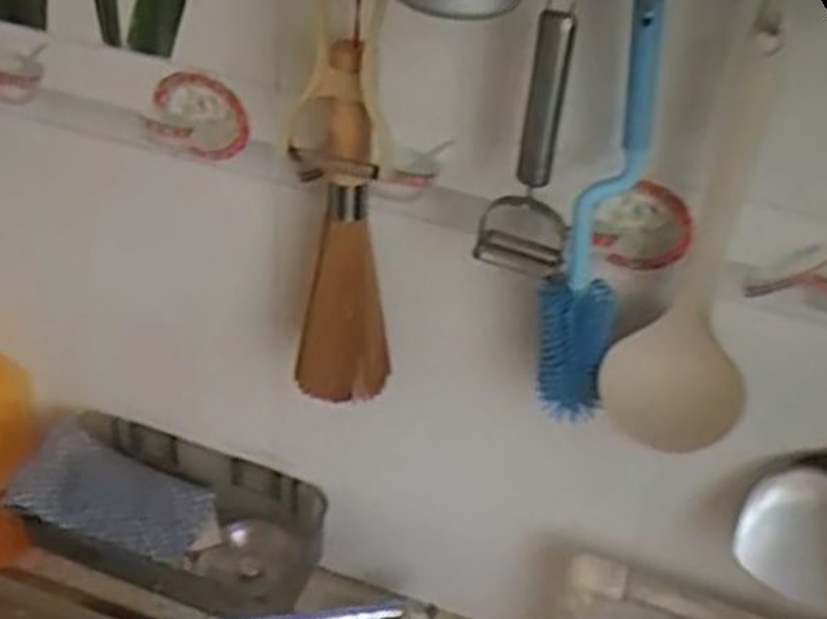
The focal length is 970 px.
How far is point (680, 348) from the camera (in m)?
0.541
